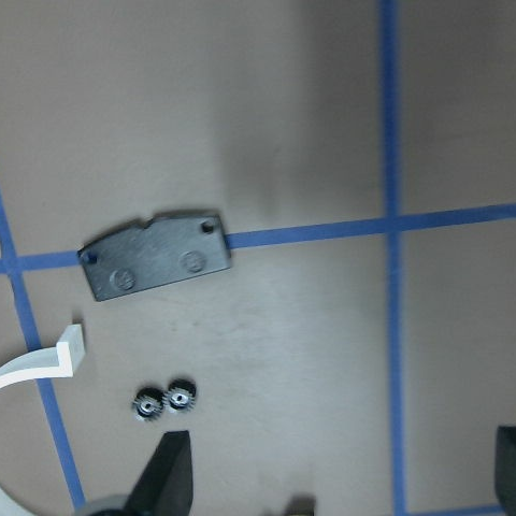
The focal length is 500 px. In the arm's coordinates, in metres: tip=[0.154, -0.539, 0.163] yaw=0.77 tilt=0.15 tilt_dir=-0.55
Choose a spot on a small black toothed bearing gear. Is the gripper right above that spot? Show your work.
Small black toothed bearing gear: at (181, 395)
Spot straight below the gripper: (312, 281)
Offset right in the image ≈ -0.093 m
Offset up in the image ≈ -0.080 m
Image right, in the arm's axes = (cos(yaw), sin(yaw)) = (cos(0.77), sin(0.77)) = (0.718, 0.696)
Image up, in the arm's axes = (-sin(yaw), cos(yaw)) = (-0.696, 0.718)
Move = offset right × image right + offset up × image up = -0.093 × (0.718, 0.696) + (-0.080) × (-0.696, 0.718) = (-0.011, -0.122) m
Target = tip + move = (0.154, -0.539) + (-0.011, -0.122) = (0.143, -0.661) m
Length of the move = √((-0.011)² + (-0.122)²) = 0.122 m
Lined up (within 0.02 m)? 0.122 ≥ 0.02, so no
